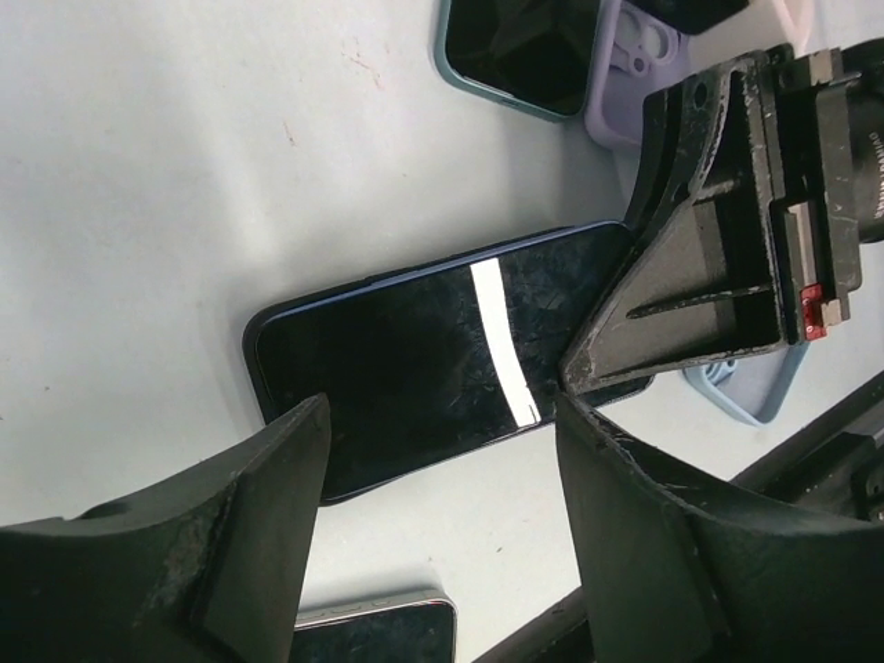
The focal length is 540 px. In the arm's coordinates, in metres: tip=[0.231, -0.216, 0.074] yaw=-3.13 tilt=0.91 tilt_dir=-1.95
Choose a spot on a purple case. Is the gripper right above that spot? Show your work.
Purple case: at (640, 58)
Going straight down, the gripper lands at: (381, 378)
Error right in the picture: about 0.135 m
Error up in the picture: about 0.140 m
Picture right, in the arm's axes = (cos(yaw), sin(yaw)) = (cos(-3.13), sin(-3.13)) = (-1.000, -0.012)
Picture up, in the arm's axes = (-sin(yaw), cos(yaw)) = (0.012, -1.000)
Move = error right * picture right + error up * picture up = 0.135 * (-1.000, -0.012) + 0.140 * (0.012, -1.000) = (-0.133, -0.142) m
New position = tip + move = (0.231, -0.216) + (-0.133, -0.142) = (0.098, -0.358) m
Distance to move = sqrt((-0.133)^2 + (-0.142)^2) = 0.195 m
Lined up (within 0.02 m)? 0.195 >= 0.02, so no
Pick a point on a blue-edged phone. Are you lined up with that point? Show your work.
Blue-edged phone: at (520, 54)
Going straight down, the gripper lands at: (381, 378)
Error right in the picture: about 0.065 m
Error up in the picture: about 0.128 m
Picture right, in the arm's axes = (cos(yaw), sin(yaw)) = (cos(-3.13), sin(-3.13)) = (-1.000, -0.012)
Picture up, in the arm's axes = (-sin(yaw), cos(yaw)) = (0.012, -1.000)
Move = error right * picture right + error up * picture up = 0.065 * (-1.000, -0.012) + 0.128 * (0.012, -1.000) = (-0.063, -0.129) m
New position = tip + move = (0.231, -0.216) + (-0.063, -0.129) = (0.168, -0.345) m
Distance to move = sqrt((-0.063)^2 + (-0.129)^2) = 0.144 m
Lined up (within 0.02 m)? 0.144 >= 0.02, so no
